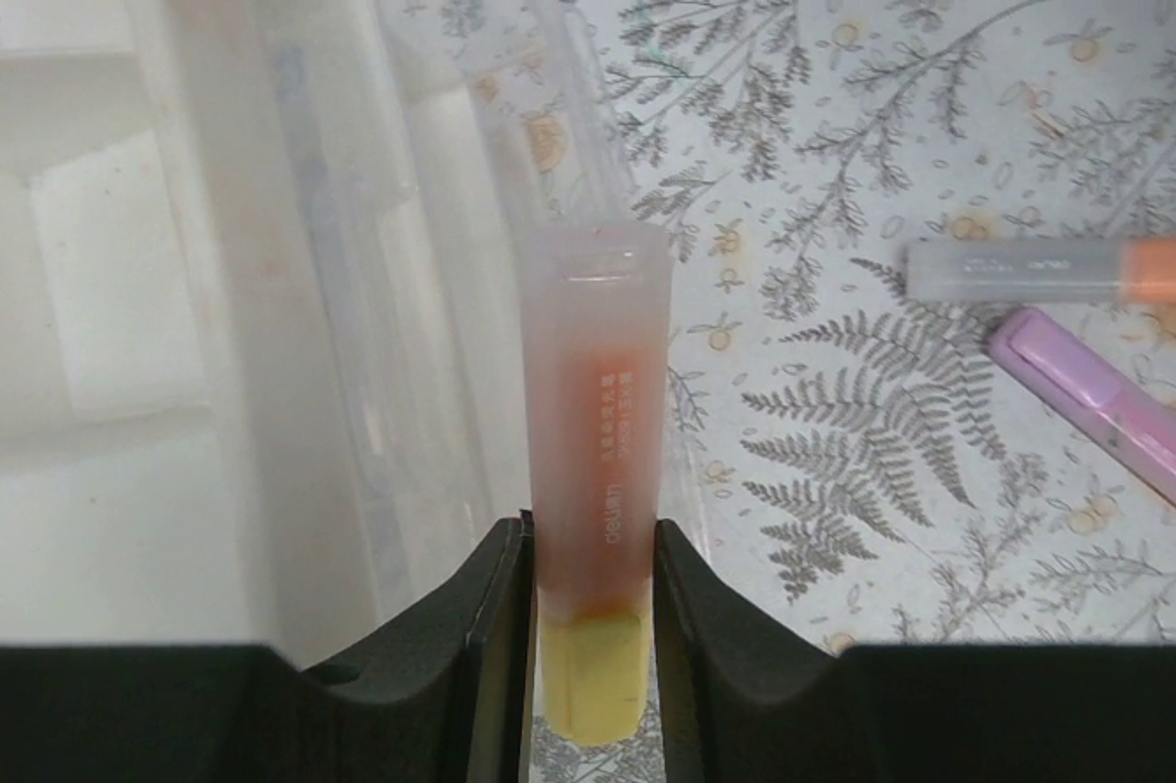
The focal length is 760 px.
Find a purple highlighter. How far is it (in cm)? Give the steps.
Pixel: (1044, 357)
Edge pixels: (1116, 459), (1159, 403)
Size in pixels = sqrt((1159 - 1116)^2 + (459 - 403)^2) = 71 px
Physical size: about 2.5 cm
Depth = focal length * physical size / size in pixels = 760 * 2.5 / 71 = 26.8 cm
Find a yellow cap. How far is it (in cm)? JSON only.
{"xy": [593, 648], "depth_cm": 15.7}
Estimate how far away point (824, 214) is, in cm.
31.6
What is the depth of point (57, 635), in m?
0.16
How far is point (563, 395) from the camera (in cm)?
13.5
